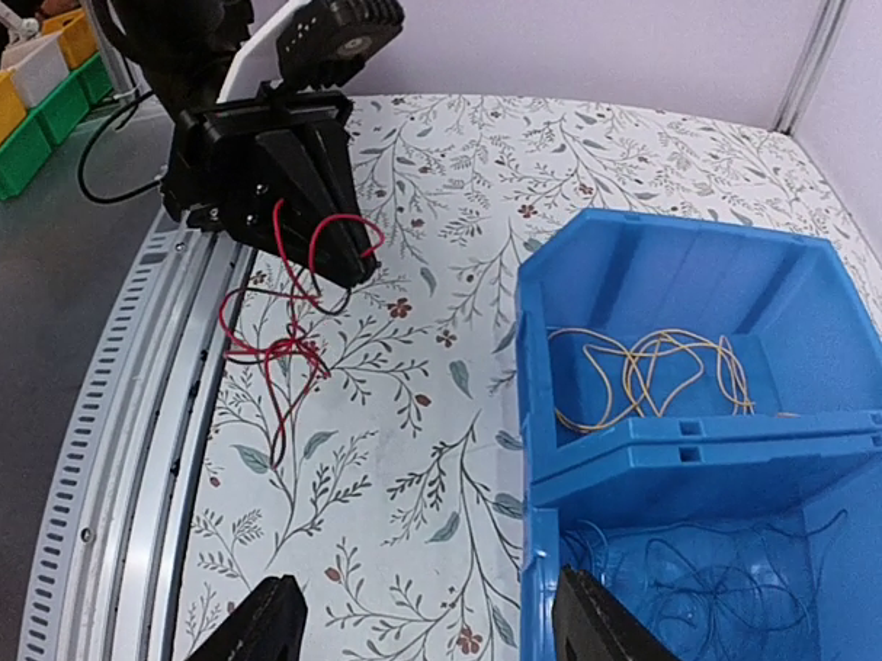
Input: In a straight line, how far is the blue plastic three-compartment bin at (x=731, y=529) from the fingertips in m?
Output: Approx. 0.285 metres
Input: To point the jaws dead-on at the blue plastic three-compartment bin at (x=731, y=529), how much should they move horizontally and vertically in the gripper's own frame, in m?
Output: Right 0.210 metres, down 0.141 metres
